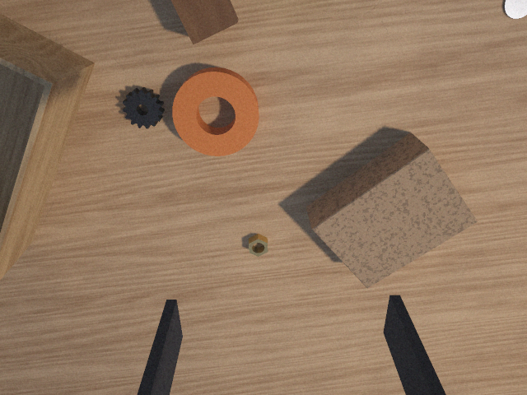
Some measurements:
### How much space is there between your fingertips and the gear at (137, 113)?
about 245 mm

### For alignment with the coin at (515, 8), is a left correction of the hand required? True or false?
false

### Are the gripper fingertips closer than 490 mm to the roll of tape at (202, 131)? True or false?
true

### Sideways and up-down adjustment to point the claw at the spot at pixel (424, 99)?
right: 134 mm, up: 16 mm

### Does reaching the block at (205, 16) mean moving the hand left or right?
left

### Hey, is the nut at (258, 249) within 560 mm of your fingertips right now? True or false?
true

### Please tell me how far I should go up or down in the end effector's frame to center on the block at (205, 16).
up: 82 mm

### Relative to my fingertips, how far to the side is the spot at pixel (464, 188)?
right: 191 mm

